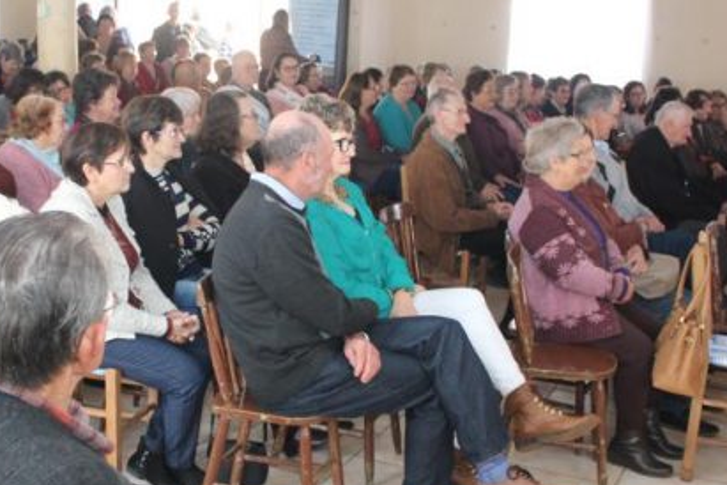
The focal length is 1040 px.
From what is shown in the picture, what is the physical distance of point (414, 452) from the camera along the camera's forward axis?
113 inches

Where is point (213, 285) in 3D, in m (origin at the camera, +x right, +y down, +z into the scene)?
(-0.40, 0.12, 2.75)

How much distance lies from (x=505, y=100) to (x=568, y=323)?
3.79 metres

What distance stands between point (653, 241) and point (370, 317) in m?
2.70

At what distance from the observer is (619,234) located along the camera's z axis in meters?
4.07

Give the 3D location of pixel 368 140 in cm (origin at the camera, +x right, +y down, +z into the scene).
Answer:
(3, -64, 657)

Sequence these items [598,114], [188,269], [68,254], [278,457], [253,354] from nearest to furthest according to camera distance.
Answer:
[68,254], [253,354], [278,457], [188,269], [598,114]

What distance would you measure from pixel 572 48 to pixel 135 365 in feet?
28.9

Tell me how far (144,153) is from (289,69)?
3.75m

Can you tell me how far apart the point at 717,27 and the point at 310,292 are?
8658 millimetres

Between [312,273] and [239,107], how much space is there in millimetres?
1539

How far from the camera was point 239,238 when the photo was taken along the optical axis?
8.75ft

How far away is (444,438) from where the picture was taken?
2.88 m

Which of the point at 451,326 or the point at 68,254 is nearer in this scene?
the point at 68,254

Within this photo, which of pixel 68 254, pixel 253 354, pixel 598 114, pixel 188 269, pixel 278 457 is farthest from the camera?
pixel 598 114

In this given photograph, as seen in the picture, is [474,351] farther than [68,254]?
Yes

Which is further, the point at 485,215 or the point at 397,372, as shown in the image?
the point at 485,215

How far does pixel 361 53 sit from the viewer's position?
11.6 metres

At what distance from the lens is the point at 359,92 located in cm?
694

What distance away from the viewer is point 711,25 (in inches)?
404

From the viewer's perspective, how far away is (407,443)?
287 cm

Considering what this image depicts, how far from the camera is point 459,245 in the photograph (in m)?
5.25

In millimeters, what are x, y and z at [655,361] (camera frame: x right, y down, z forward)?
(951, 391, 3454)
